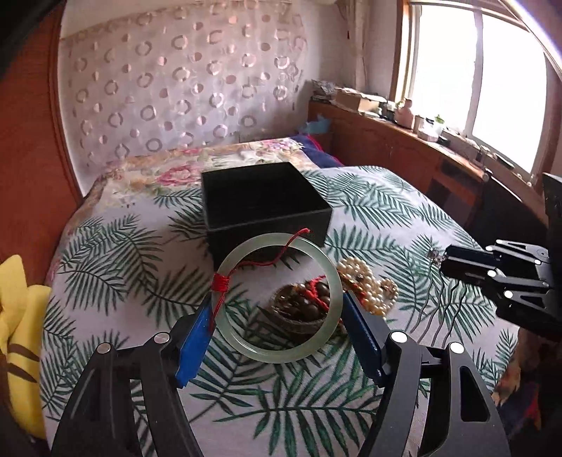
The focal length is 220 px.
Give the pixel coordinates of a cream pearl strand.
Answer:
(368, 284)

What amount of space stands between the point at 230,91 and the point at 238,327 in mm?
2054

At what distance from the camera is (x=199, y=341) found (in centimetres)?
8.4

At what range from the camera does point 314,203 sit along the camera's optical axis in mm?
243

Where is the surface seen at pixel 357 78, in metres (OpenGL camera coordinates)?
(0.736, 1.551, -1.558)

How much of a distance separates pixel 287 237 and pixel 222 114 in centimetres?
204.8

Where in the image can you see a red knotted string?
(221, 283)

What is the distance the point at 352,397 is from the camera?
130 millimetres

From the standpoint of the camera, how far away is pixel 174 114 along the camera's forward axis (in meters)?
1.519

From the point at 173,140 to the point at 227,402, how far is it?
209.0cm

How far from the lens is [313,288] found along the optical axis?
17.6 cm

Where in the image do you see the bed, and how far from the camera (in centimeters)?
[368, 211], 31.8 centimeters

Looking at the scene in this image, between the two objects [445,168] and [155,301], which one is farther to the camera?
[445,168]

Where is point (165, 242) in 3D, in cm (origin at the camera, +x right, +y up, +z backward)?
(-14.4, -0.4, -24.4)

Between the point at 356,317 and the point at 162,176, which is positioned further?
the point at 162,176

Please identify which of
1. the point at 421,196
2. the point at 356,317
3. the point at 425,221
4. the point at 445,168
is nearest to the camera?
the point at 356,317

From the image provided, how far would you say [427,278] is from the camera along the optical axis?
220mm

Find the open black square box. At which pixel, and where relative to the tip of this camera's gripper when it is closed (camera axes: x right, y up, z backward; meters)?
(263, 200), offset (-0.023, 0.090, -0.169)

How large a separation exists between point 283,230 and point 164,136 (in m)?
1.988

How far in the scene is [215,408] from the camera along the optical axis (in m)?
0.120

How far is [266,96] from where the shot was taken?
1738 mm
